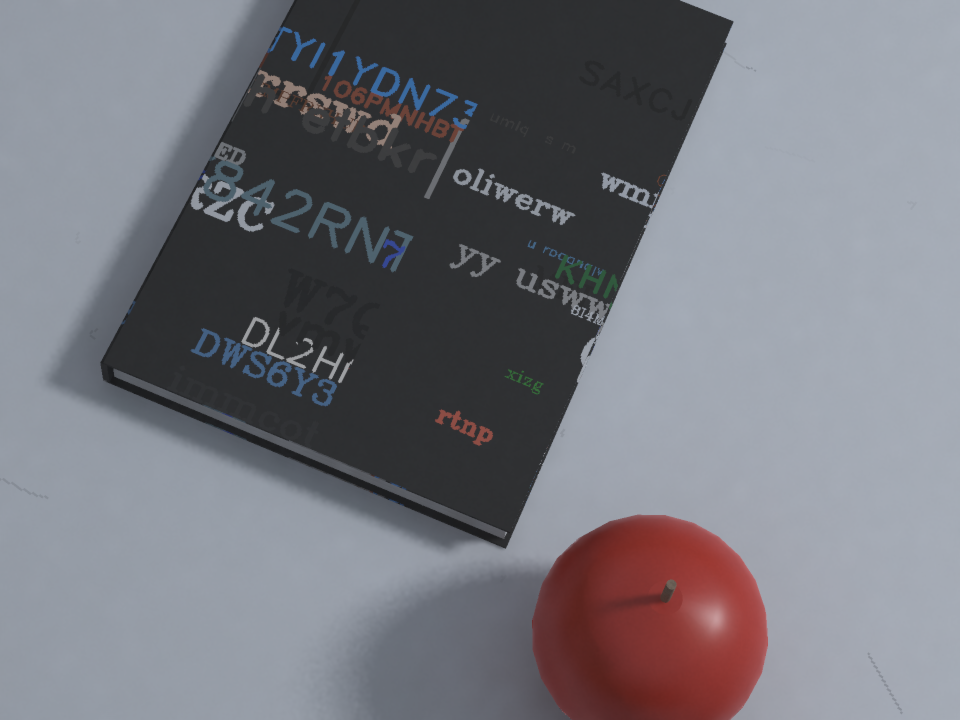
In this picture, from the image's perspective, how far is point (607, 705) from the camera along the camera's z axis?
0.591 m

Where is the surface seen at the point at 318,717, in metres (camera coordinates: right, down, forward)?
(-0.042, 0.093, 0.626)

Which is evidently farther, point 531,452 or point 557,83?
point 557,83

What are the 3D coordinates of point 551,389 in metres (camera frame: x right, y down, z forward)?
(0.019, 0.008, 0.655)

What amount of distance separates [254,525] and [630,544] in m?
0.109

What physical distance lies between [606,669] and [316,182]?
6.74 inches

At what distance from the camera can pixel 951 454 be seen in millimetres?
670

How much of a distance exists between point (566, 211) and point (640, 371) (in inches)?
1.96

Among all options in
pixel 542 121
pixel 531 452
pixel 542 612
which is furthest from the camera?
pixel 542 121

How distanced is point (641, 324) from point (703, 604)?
114 mm

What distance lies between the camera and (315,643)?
634 mm

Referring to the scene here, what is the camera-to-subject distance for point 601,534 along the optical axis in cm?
60.5

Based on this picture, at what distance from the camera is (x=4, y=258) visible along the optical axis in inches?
26.50

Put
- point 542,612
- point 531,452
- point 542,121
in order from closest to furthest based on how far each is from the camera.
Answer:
point 542,612
point 531,452
point 542,121

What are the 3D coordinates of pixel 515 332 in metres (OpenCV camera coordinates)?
(0.010, -0.008, 0.661)

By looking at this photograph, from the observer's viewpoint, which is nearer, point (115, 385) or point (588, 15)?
point (115, 385)

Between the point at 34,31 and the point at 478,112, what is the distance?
5.24 inches

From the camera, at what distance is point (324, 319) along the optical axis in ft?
2.160

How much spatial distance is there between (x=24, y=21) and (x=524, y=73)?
147 millimetres

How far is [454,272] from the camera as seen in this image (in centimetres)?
66.7

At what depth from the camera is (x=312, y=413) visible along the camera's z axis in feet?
2.122

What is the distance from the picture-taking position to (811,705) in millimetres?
638
